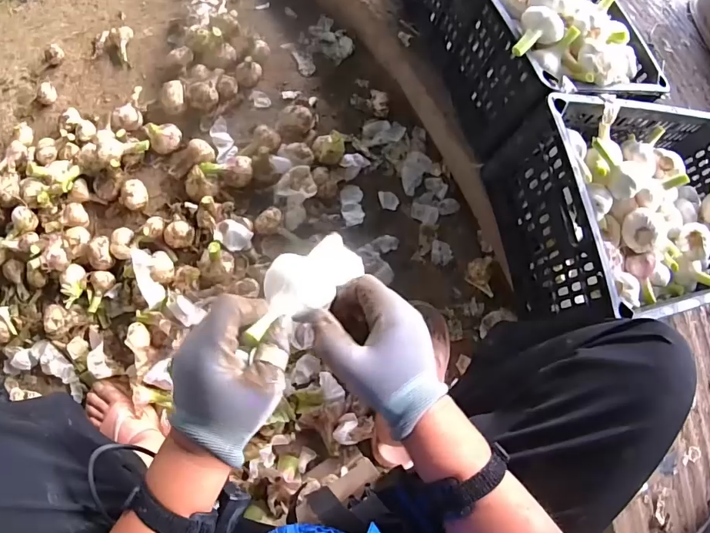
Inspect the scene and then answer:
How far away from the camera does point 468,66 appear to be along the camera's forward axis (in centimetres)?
71.3

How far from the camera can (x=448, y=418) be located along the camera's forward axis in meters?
0.355

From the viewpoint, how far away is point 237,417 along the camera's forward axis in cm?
31.0

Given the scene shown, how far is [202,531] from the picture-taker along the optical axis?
0.998 ft

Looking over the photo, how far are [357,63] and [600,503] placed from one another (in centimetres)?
84.5

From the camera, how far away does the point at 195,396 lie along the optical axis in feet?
1.029

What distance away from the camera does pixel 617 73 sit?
0.558 m

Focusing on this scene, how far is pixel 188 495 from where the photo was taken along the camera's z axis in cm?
30.0

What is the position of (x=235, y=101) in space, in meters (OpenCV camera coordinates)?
(-0.206, -0.300, 0.795)

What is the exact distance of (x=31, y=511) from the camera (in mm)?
280

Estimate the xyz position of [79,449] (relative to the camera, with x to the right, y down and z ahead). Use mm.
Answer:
(-259, 170, 367)

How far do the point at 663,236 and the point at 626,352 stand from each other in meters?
0.330

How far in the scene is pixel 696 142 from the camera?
695mm

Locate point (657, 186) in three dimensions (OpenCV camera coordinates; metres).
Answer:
(0.444, -0.127, 0.582)
